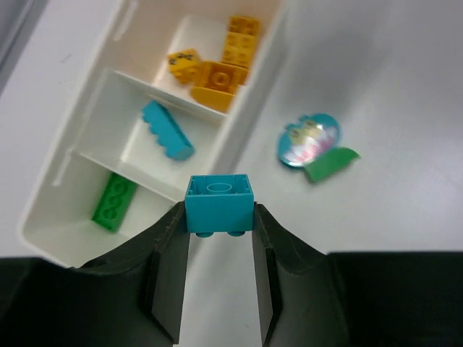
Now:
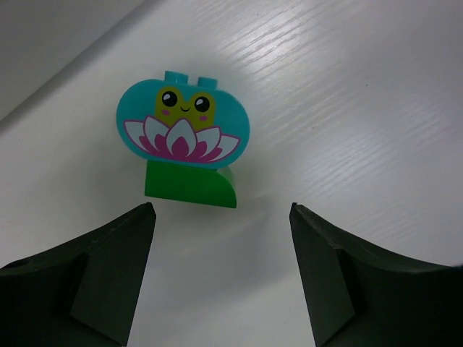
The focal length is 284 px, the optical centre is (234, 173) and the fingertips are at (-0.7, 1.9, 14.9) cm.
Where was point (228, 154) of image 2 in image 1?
[336, 136]
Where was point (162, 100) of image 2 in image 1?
[292, 136]
